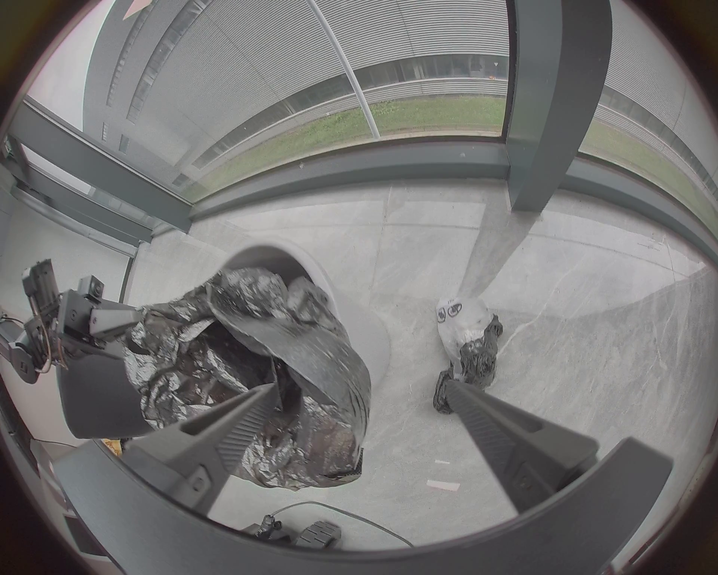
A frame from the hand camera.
<question>How much distance separates the camera from pixel x=506, y=288? Tell me briefly.</question>
<answer>Around 28.5 cm.</answer>
<question>Along the viewing direction, how far away is pixel x=531, y=326? Tell me briefly.</question>
<answer>Roughly 25.3 cm from the viewpoint.</answer>
<question>Checking: how far is pixel x=258, y=194 from my camera right now? Tell me briefly.</question>
<answer>Looks like 56.8 cm.</answer>
<question>Which one is closer to the lens, pixel x=230, y=185 or pixel x=395, y=270, in this image? Tell me briefly.</question>
<answer>It's pixel x=395, y=270.</answer>
